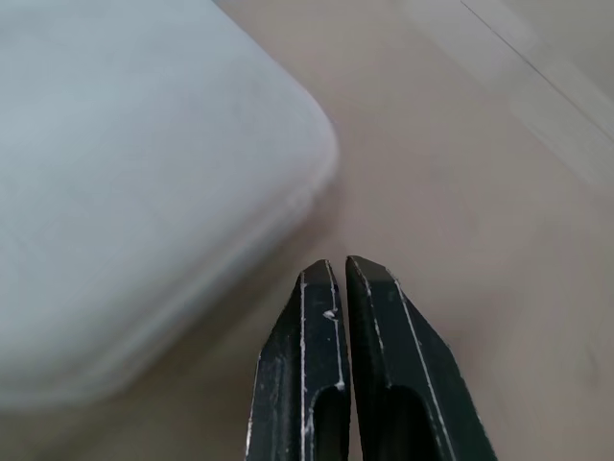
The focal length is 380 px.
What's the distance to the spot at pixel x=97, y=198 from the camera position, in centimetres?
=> Estimated at 7.5 centimetres.
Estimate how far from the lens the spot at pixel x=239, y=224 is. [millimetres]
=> Estimated at 81 millimetres.
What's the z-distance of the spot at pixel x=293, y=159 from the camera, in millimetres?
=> The depth is 91 millimetres.
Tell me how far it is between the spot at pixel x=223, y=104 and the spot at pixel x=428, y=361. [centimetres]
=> They're about 7.0 centimetres apart.
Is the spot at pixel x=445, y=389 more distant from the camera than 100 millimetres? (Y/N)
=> N
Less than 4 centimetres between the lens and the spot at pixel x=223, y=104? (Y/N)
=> N
